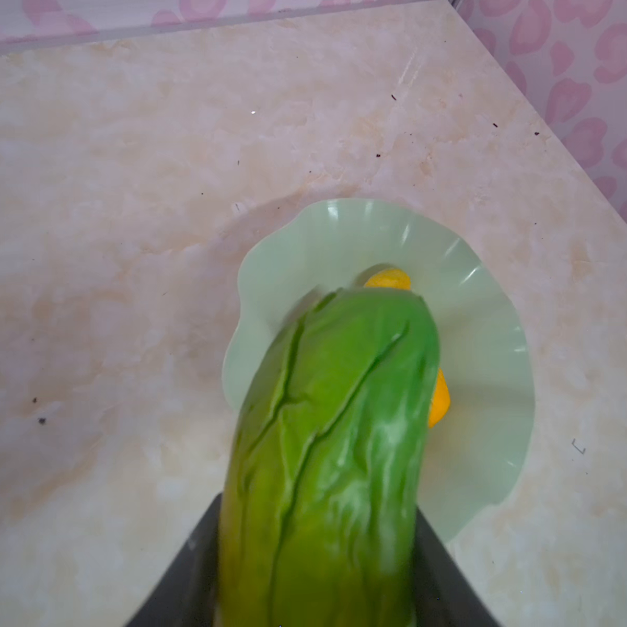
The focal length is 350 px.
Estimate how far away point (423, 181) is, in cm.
39.3
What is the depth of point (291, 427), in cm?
6.8
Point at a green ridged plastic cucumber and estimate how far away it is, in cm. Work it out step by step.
Position in the image: (326, 407)
Edge pixels: (233, 449), (420, 469)
Apparent size = √((420 - 233)² + (469 - 449)²) = 188 px
Real size ≈ 3.8 cm
Depth = focal length · real size / apparent size = 350 · 3.8 / 188 = 7.1 cm
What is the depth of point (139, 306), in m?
0.269
